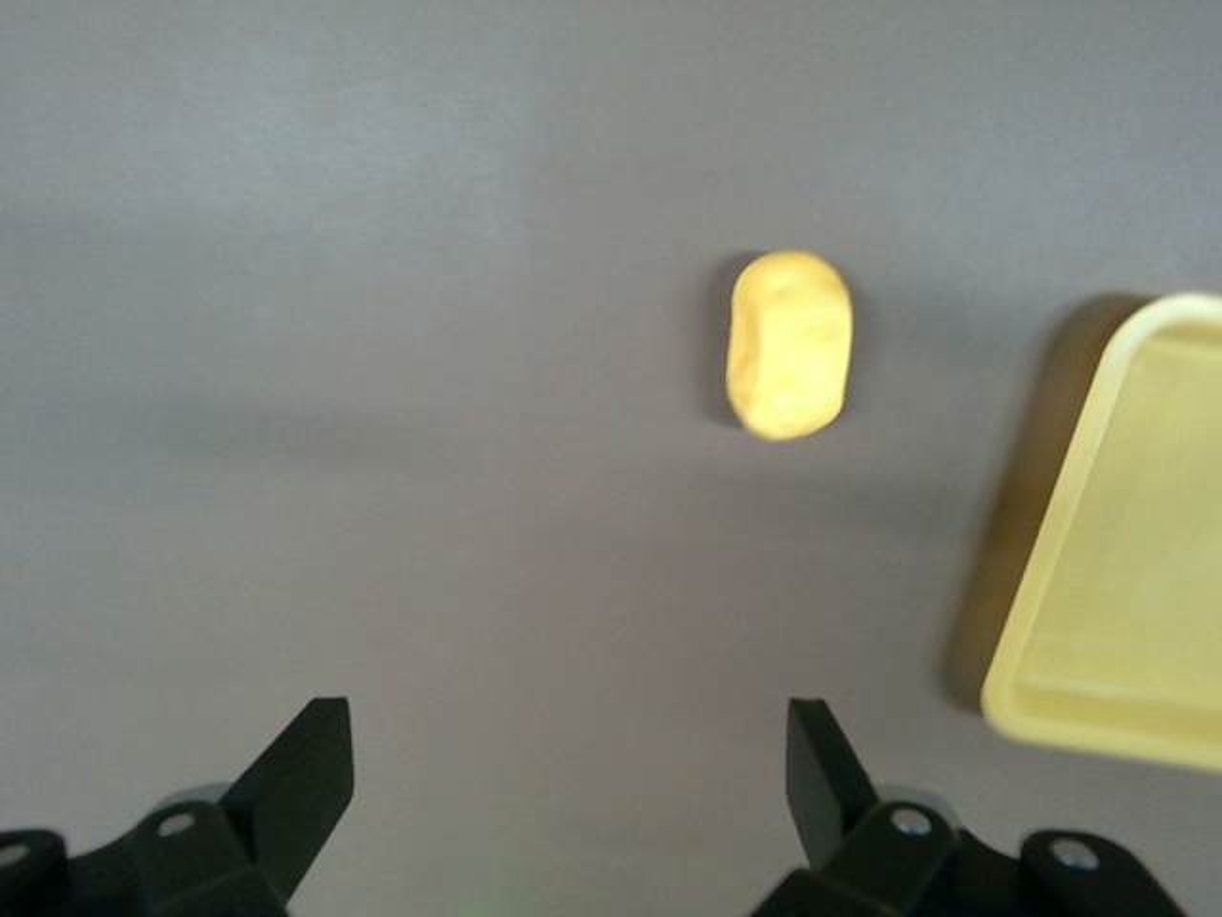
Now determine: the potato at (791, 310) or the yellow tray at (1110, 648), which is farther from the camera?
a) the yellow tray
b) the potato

a

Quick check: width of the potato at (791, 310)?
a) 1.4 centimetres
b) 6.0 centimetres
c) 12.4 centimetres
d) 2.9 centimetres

b

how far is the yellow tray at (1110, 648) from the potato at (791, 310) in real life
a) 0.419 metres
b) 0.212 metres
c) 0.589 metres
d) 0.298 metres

d

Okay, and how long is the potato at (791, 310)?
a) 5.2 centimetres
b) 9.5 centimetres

b

